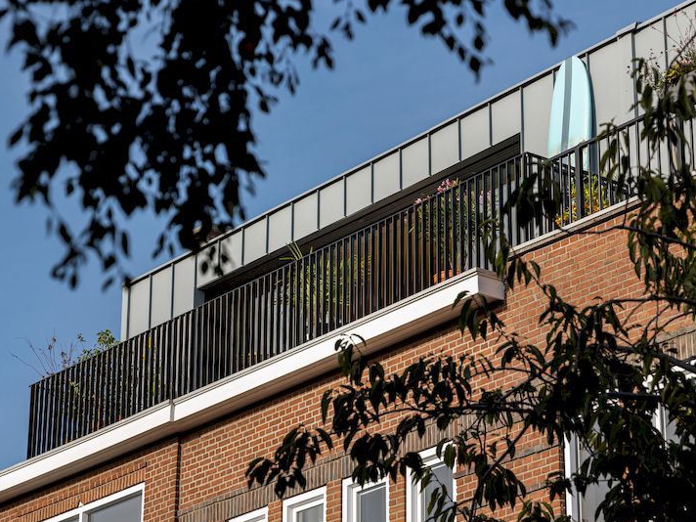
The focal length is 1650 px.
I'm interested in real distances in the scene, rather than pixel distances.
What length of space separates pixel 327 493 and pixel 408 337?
1.86 metres

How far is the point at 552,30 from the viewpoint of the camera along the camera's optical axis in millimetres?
7446

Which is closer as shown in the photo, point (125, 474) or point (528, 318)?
point (528, 318)

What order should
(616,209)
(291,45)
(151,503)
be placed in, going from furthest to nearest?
(151,503) → (616,209) → (291,45)

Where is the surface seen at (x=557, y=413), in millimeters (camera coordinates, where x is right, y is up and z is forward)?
(1322, -959, 10482)

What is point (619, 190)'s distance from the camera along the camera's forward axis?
10420 mm

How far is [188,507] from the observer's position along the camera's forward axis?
18.8 meters

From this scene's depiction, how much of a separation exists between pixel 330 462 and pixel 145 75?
10.4 m

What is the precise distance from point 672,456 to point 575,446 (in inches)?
213

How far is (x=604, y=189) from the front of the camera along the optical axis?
15.9 m

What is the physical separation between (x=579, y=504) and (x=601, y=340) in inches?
202

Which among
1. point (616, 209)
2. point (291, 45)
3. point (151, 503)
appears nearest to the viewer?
point (291, 45)

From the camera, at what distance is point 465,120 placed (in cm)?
2134

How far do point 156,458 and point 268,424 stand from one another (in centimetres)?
199

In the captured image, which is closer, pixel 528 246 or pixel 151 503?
pixel 528 246

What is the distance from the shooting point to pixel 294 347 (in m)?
17.9

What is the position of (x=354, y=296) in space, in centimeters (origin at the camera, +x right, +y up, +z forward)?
(7, -38, 1778)

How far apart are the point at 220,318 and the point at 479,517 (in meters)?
9.60

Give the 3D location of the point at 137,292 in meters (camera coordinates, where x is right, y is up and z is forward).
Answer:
(-3.28, -0.49, 25.63)

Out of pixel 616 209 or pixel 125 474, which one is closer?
pixel 616 209

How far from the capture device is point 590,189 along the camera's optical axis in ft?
51.4

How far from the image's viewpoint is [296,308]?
60.6 ft

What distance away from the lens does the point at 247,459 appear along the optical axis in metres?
18.3
